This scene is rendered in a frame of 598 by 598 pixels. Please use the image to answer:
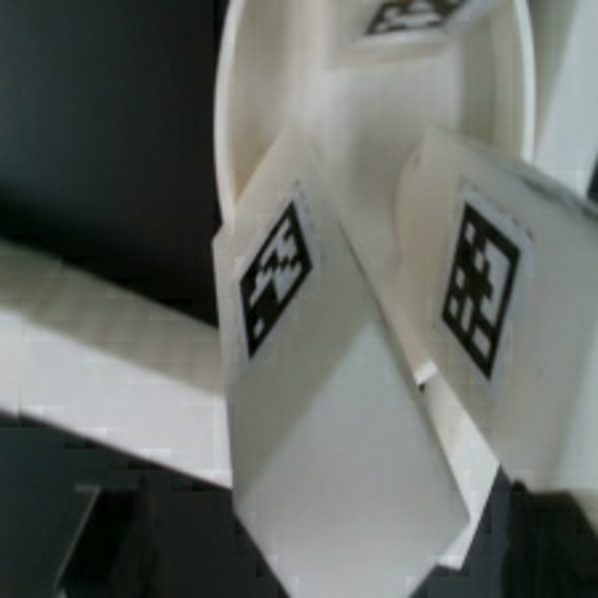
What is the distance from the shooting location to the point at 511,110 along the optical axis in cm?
13.6

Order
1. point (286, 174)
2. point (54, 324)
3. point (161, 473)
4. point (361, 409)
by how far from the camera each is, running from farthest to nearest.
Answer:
1. point (161, 473)
2. point (54, 324)
3. point (286, 174)
4. point (361, 409)

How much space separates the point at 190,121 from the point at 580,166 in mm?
133

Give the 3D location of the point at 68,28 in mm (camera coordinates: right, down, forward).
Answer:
(-81, -52, 146)

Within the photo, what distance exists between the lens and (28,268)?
15.4 centimetres

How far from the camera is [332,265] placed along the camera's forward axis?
8.8 cm

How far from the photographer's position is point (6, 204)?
0.157m

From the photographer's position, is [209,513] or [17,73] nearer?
[17,73]

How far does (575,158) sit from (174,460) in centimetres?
14.6

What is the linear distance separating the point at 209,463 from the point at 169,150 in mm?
67

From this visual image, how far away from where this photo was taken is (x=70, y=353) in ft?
0.458

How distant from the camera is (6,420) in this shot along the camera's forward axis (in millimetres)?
175

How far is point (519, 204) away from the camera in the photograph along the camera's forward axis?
0.096 m

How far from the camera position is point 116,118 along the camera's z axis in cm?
15.4

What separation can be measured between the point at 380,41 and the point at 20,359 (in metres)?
0.126

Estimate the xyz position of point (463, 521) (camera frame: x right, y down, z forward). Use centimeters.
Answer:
(3.2, 2.6, 8.5)

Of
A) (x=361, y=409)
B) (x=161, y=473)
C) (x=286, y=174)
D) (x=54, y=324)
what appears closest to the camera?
(x=361, y=409)

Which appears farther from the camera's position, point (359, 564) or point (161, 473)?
point (161, 473)

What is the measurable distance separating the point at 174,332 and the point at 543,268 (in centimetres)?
12.3

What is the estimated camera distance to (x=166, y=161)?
158mm

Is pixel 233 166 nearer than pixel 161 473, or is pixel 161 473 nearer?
pixel 233 166

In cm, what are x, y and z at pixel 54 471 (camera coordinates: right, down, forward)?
(-10.7, 4.3, 18.3)

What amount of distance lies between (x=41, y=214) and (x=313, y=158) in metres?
0.112
